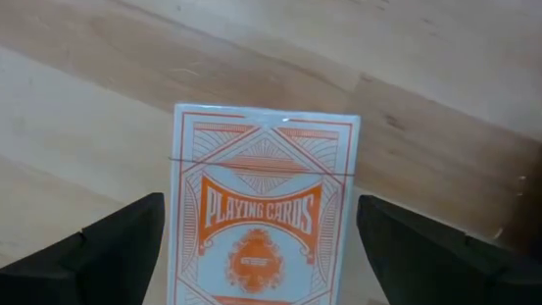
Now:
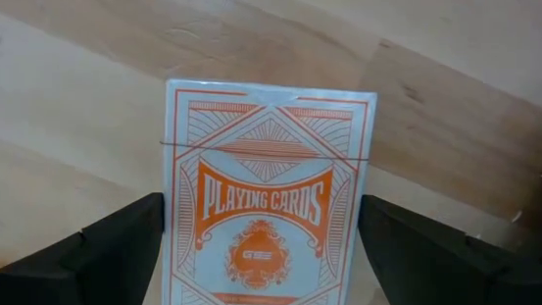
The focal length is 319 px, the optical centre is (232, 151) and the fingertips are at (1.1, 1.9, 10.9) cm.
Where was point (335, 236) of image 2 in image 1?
[325, 245]
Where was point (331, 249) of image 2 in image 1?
[322, 257]
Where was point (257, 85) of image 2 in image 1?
[254, 109]
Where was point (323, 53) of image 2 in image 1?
[311, 86]
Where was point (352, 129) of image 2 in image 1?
[338, 148]
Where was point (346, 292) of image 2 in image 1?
[336, 298]
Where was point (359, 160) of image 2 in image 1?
[345, 175]
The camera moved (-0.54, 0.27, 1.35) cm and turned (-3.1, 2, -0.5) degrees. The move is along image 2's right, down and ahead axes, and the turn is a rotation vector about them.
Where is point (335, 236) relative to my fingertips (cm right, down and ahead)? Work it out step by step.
Match in image 1: (325, 245)
Lens distortion: small
Without the rotation = (325, 245) rotated by (3.1, -2, 0.5) degrees = (311, 226)
Parallax in x = 311 - 335 = -24 px
Pixels from centre = 311 - 232 = 79 px
Depth = (focal length * move right - pixels from centre * move ahead) / parallax = (319 * (-0.54) - 79 * 1.35) / (-24) = (-172.26 - 106.65) / (-24) = -278.91 / (-24) = 11.6 cm
Right of the camera = (x - centre x) * depth / focal length = (335 - 232) * 11.6 / 319 = 3.7 cm
Down from the camera = (y - centre y) * depth / focal length = (236 - 151) * 11.6 / 319 = 3.1 cm
From the fingertips = (right, down, depth) - fingertips = (3.7, 3.1, 11.6) - (1.1, 1.9, 10.9) = (2.6, 1.2, 0.7) cm
Between the fingers? maybe
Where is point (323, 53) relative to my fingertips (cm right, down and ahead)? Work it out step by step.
Match in image 1: (311, 86)
Lens distortion: small
Without the rotation = (311, 86) rotated by (3.1, -2, 0.5) degrees = (301, 69)
Parallax in x = 301 - 323 = -22 px
Pixels from centre = 301 - 232 = 69 px
Depth = (focal length * move right - pixels from centre * move ahead) / parallax = (319 * (-0.54) - 69 * 1.35) / (-22) = (-172.26 - 93.15) / (-22) = -265.41 / (-22) = 12.1 cm
Right of the camera = (x - centre x) * depth / focal length = (323 - 232) * 12.1 / 319 = 3.5 cm
Down from the camera = (y - centre y) * depth / focal length = (53 - 151) * 12.1 / 319 = -3.7 cm
From the fingertips = (right, down, depth) - fingertips = (3.5, -3.7, 12.1) - (1.1, 1.9, 10.9) = (2.4, -5.6, 1.2) cm
Between the fingers? no
